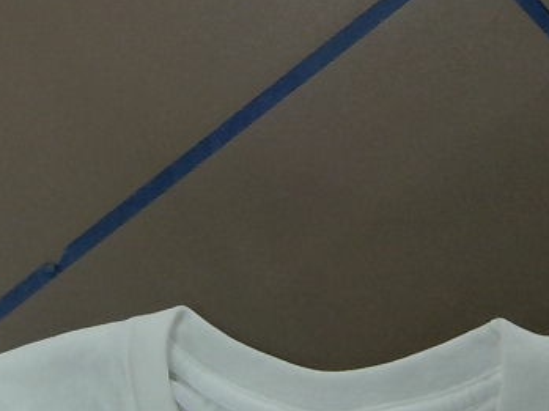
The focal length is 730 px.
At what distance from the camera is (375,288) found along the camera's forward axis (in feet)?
1.061

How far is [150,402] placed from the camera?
345 millimetres

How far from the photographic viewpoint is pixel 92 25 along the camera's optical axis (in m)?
0.403

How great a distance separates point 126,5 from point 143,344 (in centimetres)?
18.2

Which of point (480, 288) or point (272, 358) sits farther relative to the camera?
point (272, 358)

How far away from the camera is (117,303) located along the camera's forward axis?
1.198ft

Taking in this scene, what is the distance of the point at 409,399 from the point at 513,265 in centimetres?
7.1

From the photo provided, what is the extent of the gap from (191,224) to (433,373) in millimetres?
134

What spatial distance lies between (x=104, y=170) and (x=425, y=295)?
0.579 ft

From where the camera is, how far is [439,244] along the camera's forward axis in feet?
1.041

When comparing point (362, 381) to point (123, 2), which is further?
point (123, 2)

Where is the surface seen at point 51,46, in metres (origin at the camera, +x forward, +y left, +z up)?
(0.410, 0.126, 0.090)

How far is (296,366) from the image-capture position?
327 millimetres

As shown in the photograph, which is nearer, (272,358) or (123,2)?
(272,358)

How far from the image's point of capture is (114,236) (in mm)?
373

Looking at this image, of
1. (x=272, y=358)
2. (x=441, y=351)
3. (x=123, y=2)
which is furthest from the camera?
(x=123, y=2)

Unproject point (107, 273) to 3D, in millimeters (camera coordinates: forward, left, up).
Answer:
(370, 83, -33)

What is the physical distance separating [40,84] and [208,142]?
0.368ft

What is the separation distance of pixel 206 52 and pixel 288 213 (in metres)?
0.098

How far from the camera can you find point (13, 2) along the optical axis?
42.6 cm

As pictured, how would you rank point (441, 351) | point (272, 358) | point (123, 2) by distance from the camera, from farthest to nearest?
point (123, 2) → point (272, 358) → point (441, 351)

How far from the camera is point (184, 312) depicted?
0.349m

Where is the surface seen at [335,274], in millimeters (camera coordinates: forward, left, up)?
(331, -28, -31)
